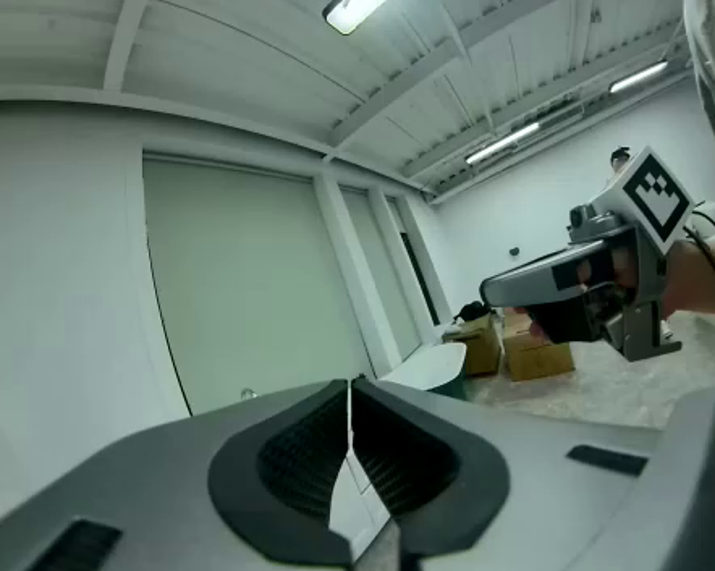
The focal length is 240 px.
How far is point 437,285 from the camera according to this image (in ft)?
11.997

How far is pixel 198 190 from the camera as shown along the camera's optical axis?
1387 mm

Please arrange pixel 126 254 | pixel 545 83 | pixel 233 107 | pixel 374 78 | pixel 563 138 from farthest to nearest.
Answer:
pixel 563 138, pixel 545 83, pixel 374 78, pixel 233 107, pixel 126 254

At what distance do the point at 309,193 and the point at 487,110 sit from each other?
2.230 metres

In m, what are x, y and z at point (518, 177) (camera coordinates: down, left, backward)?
(-1.982, -3.038, -3.856)

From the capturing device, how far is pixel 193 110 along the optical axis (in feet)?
3.655

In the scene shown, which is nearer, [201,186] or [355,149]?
[201,186]

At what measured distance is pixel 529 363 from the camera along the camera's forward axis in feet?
6.412

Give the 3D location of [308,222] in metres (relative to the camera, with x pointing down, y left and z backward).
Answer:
(-0.574, 0.450, -2.145)

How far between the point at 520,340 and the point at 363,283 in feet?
5.020

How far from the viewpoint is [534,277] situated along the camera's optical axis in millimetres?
167

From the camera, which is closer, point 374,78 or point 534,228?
point 374,78

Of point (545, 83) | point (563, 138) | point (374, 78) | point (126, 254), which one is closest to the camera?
point (126, 254)

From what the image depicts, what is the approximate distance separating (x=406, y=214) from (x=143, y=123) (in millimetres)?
3423

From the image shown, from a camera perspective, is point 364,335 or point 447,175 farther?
point 447,175

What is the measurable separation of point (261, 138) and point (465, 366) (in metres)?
2.983

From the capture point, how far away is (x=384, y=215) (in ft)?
10.156

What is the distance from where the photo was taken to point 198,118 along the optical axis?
128.4cm

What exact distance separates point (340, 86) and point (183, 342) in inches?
83.81

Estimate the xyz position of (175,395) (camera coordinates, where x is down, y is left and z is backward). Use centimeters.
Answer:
(52.1, 82.5, -91.9)

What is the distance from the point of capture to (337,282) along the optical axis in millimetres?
2210

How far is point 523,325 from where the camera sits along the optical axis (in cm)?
210.0

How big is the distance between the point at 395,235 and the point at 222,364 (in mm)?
2470
